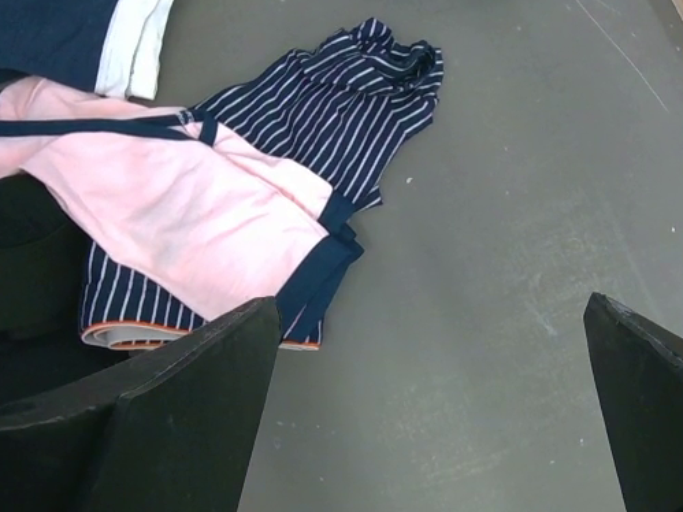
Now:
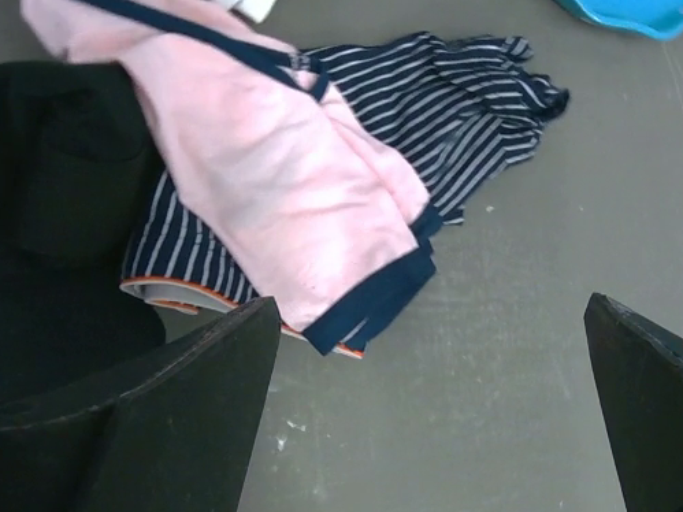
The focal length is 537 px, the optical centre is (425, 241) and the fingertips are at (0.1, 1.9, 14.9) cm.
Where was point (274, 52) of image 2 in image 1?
[162, 117]
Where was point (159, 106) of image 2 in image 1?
[67, 192]
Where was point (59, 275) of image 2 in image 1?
[28, 343]
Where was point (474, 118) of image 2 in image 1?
[353, 105]
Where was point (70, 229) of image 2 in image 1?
[18, 304]
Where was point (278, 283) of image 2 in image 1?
[215, 302]
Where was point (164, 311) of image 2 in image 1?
[126, 353]
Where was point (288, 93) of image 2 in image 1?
[179, 146]
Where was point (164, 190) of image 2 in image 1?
[96, 256]
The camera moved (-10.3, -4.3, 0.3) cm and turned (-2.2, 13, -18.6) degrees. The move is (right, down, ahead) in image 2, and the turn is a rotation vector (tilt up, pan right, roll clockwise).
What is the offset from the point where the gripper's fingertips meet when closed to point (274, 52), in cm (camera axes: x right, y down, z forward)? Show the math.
In image 1: (162, 117)
Lens distortion: small
With the camera's turn undone = (162, 117) rotated by (2.2, -13, 18.6) degrees = (56, -36)
Disparity in x = 56 − 274 = -218 px
Pixels from centre = 56 − 425 = -369 px
Depth = (focal length × move right − pixels from centre × move ahead) / disparity = (537 × (-10.3) − (-369) × 0.3) / (-218) = (-5531.1 − (-110.7)) / (-218) = -5420.4 / (-218) = 24.9 cm
Right of the camera = (x − centre x) × depth / focal length = (274 − 425) × 24.9 / 537 = -7.0 cm
Down from the camera = (y − centre y) × depth / focal length = (52 − 241) × 24.9 / 537 = -8.8 cm
From the fingertips = (right, down, depth) − fingertips = (-7.0, -8.8, 24.9) − (0.1, 1.9, 14.9) = (-7.1, -10.7, 10.0) cm
Between the fingers? no
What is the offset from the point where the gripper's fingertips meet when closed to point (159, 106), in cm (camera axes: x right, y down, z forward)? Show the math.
In image 1: (67, 192)
Lens distortion: small
With the camera's turn undone = (67, 192) rotated by (2.2, -13, 18.6) degrees = (-98, 1)
Disparity in x = -98 − 159 = -257 px
Pixels from centre = -98 − 425 = -523 px
Depth = (focal length × move right − pixels from centre × move ahead) / disparity = (537 × (-10.3) − (-523) × 0.3) / (-257) = (-5531.1 − (-156.9)) / (-257) = -5374.2 / (-257) = 20.9 cm
Right of the camera ≈ -10.5 cm
Down from the camera ≈ -5.3 cm
From the fingertips = (right, down, depth) − fingertips = (-10.5, -5.3, 20.9) − (0.1, 1.9, 14.9) = (-10.6, -7.2, 6.0) cm
Between the fingers? no
